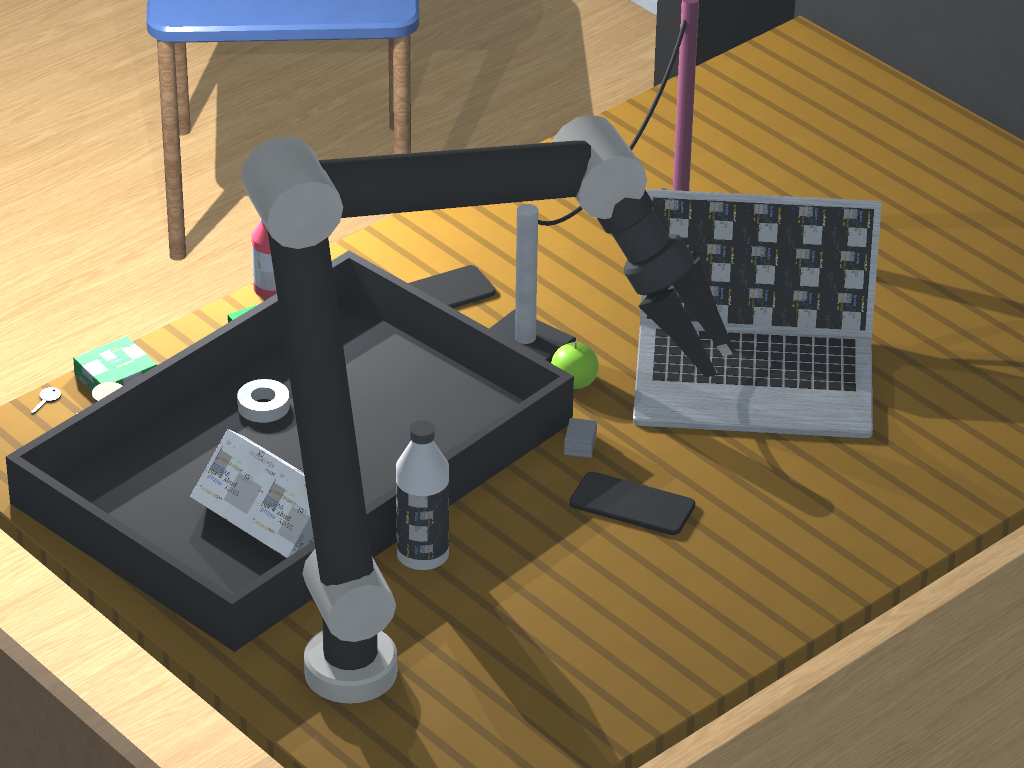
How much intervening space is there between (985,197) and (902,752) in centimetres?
79.2

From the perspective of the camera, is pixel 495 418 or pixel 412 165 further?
pixel 495 418

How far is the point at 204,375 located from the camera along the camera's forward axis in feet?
14.651

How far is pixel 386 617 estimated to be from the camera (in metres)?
3.964

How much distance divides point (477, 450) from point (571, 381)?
0.175 metres

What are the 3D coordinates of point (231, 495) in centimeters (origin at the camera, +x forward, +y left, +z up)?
(423.7, 34.3, -13.6)

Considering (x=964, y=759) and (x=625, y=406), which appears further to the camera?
(x=964, y=759)

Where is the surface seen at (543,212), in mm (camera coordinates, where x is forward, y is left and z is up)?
(4812, -44, 238)

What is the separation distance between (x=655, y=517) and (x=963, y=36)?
1071mm

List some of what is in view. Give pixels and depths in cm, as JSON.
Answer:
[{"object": "block", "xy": [580, 437], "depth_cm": 437.6}, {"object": "bottle", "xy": [422, 501], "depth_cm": 414.3}]

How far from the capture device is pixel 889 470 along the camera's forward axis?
172.09 inches

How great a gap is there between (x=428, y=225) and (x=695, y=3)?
0.508 metres

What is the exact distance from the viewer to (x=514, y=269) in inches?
185.22

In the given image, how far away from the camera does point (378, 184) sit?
3.655 metres

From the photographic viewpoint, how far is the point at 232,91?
20.489 ft

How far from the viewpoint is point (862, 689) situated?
16.437 feet

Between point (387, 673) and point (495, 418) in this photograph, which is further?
point (495, 418)

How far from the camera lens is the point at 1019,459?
4.392 meters
